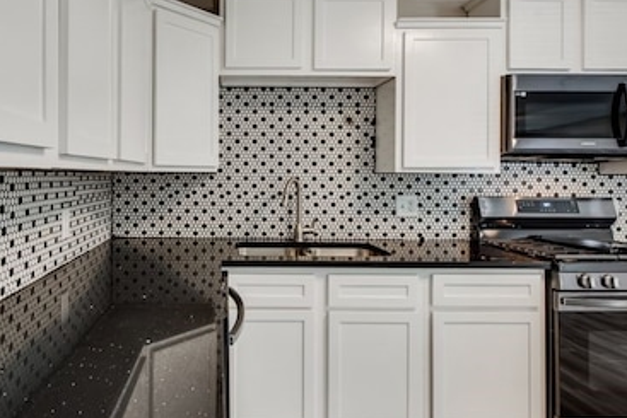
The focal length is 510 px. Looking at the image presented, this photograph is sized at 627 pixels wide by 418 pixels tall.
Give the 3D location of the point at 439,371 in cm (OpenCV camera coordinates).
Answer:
(53, 71, 245)

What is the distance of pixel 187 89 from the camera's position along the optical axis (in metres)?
2.36

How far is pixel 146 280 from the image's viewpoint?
182 centimetres

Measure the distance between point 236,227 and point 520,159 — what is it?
1.60 metres

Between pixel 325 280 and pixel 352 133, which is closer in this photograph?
pixel 325 280

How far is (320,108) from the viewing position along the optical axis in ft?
9.61

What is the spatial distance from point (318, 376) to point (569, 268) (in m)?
1.17

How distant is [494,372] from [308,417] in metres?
0.84

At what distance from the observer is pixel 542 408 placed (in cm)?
252

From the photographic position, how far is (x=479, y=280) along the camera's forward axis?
2443 mm

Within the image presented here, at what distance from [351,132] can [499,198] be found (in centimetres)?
88

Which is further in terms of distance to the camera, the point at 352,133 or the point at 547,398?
the point at 352,133

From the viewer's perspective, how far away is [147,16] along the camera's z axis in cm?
208

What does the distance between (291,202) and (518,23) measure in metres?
1.46

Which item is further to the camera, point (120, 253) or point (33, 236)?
point (120, 253)

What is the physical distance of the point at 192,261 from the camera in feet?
7.18

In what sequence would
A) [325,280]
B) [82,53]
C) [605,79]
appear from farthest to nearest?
[605,79], [325,280], [82,53]

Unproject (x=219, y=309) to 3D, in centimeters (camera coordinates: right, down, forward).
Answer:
(-27, 29, 148)

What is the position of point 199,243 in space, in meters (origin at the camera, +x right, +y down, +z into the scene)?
(-0.61, 0.18, 2.68)

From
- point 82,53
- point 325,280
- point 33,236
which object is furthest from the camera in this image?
point 325,280

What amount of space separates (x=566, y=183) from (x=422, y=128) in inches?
38.4

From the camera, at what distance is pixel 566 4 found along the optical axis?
2.75m

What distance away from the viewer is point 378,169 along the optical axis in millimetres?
2916
